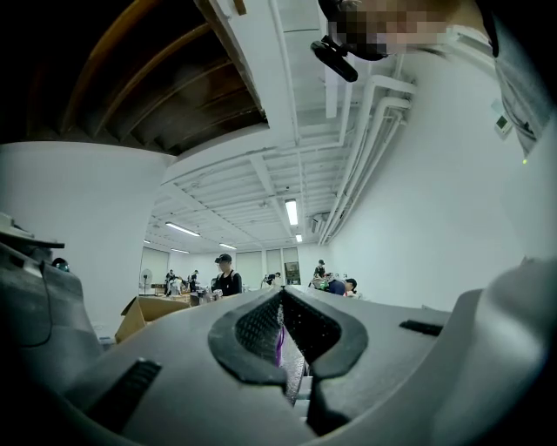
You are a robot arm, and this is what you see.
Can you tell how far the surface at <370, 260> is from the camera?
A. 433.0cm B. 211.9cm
B
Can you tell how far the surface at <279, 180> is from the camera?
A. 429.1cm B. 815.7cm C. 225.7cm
C
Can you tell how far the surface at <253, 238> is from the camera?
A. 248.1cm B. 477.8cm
B
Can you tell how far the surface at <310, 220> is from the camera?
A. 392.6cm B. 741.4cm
A
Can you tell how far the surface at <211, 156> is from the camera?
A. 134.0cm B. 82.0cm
A
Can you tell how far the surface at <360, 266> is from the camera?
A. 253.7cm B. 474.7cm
A
